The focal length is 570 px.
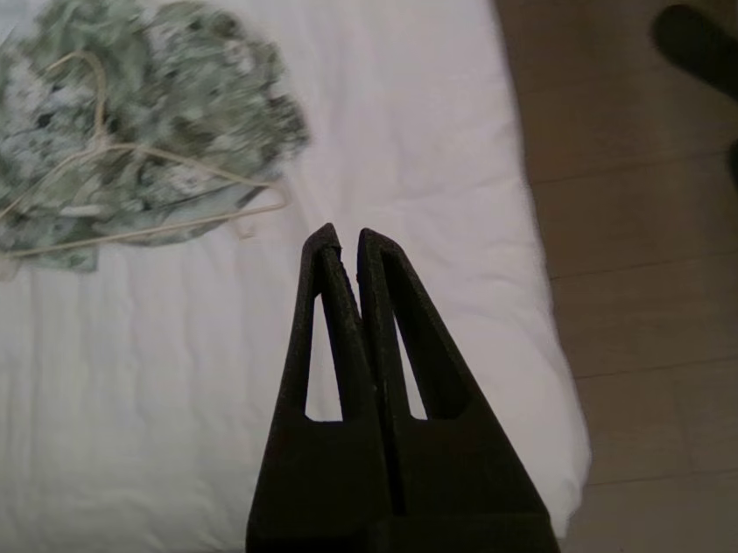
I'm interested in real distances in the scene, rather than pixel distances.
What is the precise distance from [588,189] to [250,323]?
0.865m

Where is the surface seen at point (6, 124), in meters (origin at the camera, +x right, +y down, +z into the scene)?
(-0.411, -0.173, 0.595)

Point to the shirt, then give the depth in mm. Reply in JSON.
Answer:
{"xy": [142, 101], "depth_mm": 600}

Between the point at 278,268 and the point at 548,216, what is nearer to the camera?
the point at 278,268

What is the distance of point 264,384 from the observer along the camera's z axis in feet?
1.947

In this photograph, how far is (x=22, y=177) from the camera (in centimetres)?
61.1

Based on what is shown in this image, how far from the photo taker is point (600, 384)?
3.819ft

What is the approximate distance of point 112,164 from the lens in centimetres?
60.8

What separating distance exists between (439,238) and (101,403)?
0.413 m

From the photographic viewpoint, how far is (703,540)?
112.7 centimetres

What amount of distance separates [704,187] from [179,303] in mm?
1078

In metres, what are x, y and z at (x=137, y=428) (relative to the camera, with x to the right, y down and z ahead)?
(-0.255, 0.167, 0.596)

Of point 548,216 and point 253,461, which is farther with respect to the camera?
point 548,216

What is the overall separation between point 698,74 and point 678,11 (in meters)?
0.133

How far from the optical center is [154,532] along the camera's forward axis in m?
0.586

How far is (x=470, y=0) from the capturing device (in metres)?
0.651

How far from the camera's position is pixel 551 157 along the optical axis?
1.217 metres
